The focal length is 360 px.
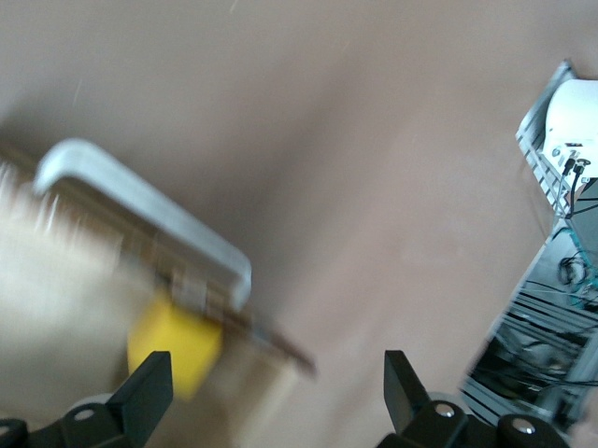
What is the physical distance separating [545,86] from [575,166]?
0.517 feet

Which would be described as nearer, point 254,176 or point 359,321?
point 254,176

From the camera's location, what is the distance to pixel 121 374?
399 millimetres

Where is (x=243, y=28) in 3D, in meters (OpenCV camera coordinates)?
(-0.066, -0.225, 0.405)

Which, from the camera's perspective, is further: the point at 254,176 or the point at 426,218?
the point at 426,218

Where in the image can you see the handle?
(140, 201)

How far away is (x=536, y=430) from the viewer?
93mm

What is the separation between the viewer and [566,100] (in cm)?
62.0

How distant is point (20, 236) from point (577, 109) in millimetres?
806

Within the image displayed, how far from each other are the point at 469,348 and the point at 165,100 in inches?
27.11

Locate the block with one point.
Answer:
[173,349]

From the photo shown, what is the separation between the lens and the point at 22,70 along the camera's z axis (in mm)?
325

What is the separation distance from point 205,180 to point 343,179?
0.627 ft

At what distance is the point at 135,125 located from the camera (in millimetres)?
375

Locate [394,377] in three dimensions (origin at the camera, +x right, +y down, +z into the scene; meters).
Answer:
(0.034, 0.055, 0.132)

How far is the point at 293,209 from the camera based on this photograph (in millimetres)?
479

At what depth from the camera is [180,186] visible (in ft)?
1.338

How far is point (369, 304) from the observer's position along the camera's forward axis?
1.865ft

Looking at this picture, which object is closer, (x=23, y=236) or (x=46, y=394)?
(x=23, y=236)
